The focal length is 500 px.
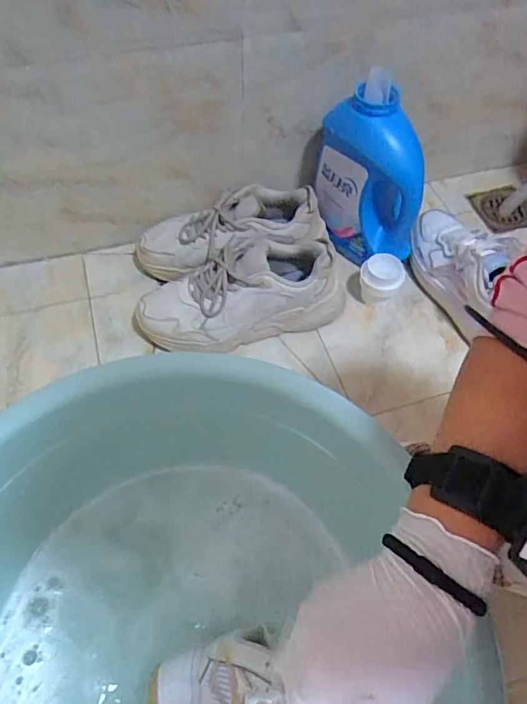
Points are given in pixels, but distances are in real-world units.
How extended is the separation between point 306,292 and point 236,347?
120 millimetres

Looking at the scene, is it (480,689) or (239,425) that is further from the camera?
(239,425)

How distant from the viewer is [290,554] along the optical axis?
508 millimetres

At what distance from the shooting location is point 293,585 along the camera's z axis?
0.494 metres

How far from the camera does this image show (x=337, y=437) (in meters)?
0.448

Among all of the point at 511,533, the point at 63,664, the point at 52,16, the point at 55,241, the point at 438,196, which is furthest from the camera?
the point at 438,196

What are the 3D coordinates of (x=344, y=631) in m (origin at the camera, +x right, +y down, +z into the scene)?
(0.043, 0.149, 0.266)

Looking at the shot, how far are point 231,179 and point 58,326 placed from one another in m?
0.327

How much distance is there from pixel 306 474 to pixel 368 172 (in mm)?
387

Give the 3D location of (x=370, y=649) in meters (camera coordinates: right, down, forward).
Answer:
(0.056, 0.155, 0.261)

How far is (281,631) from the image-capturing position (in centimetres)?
46.9

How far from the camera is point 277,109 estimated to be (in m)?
0.680

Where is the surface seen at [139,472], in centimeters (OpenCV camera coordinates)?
(-13.2, 12.9, 53.3)

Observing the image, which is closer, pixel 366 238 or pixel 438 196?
pixel 366 238

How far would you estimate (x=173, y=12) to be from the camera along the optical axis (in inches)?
20.79

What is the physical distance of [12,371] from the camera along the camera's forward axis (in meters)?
0.659

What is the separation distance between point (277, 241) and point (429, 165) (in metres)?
0.344

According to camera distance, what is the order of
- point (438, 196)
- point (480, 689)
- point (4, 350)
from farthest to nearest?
point (438, 196), point (4, 350), point (480, 689)

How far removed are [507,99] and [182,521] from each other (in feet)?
2.523

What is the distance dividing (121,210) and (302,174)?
0.267 meters

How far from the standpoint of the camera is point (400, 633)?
262mm

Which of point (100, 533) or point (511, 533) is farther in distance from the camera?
point (100, 533)

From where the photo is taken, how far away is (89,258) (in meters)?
0.763
